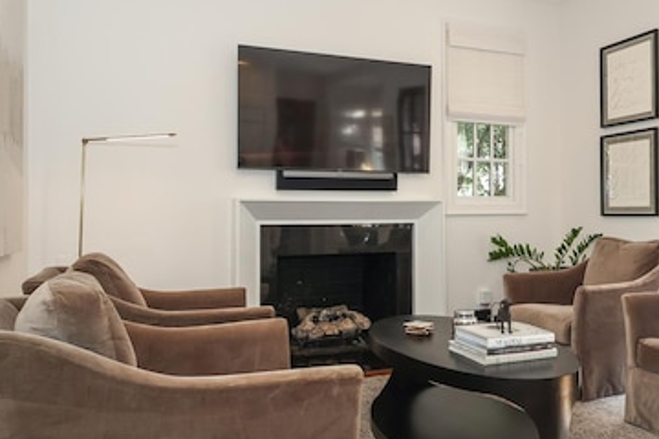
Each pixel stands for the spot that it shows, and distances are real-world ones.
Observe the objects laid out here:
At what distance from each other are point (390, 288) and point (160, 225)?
173cm

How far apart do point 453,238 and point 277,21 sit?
2136mm

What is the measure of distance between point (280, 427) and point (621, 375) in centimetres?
264

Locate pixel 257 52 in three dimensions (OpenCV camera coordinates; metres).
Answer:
(-0.49, -1.16, 4.13)

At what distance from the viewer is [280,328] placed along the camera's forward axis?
91.2 inches

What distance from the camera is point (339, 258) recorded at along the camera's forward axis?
459cm

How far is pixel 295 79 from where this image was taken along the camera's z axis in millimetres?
4218

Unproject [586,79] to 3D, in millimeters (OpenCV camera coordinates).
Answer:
(2161, -1175, 4751)

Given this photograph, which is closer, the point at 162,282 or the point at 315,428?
the point at 315,428

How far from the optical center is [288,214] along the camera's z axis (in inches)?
166

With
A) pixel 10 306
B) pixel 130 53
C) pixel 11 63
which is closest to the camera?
pixel 10 306

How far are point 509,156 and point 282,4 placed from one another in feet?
7.38

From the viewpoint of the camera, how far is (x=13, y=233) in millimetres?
3294

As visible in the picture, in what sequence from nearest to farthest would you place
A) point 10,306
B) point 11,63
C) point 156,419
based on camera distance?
point 156,419
point 10,306
point 11,63

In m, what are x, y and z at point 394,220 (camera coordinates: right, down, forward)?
(0.50, 0.01, 4.48)

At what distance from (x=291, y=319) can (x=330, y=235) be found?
693 mm

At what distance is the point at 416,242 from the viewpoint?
452 centimetres

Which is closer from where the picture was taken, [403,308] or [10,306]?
[10,306]

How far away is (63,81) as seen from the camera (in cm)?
382

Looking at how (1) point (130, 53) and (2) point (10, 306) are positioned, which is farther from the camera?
(1) point (130, 53)

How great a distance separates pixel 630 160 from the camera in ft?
14.1

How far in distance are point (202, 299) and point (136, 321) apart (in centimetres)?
85

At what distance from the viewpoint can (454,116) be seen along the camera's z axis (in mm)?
4702
